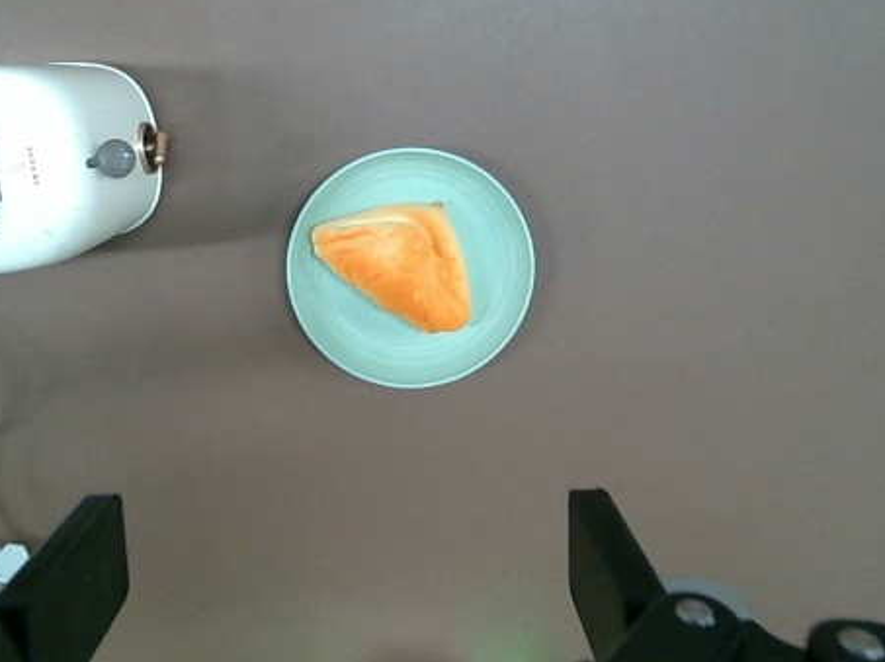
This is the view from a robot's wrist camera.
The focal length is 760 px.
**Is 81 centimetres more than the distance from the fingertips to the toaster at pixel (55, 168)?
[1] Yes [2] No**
1

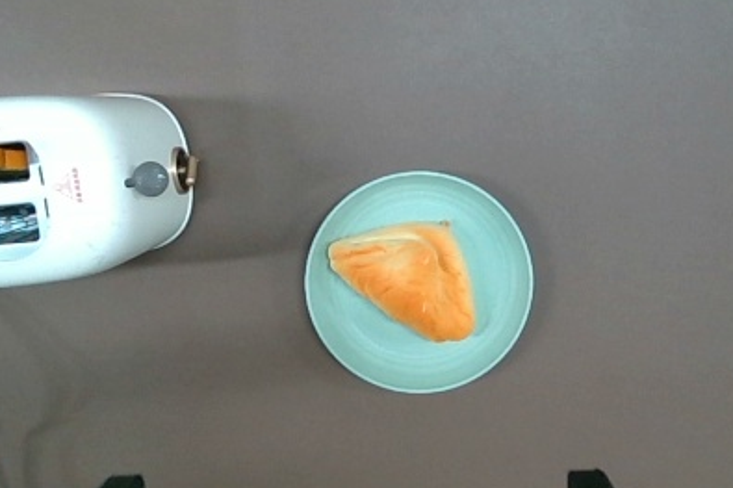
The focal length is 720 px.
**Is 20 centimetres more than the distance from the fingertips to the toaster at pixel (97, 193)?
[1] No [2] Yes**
1

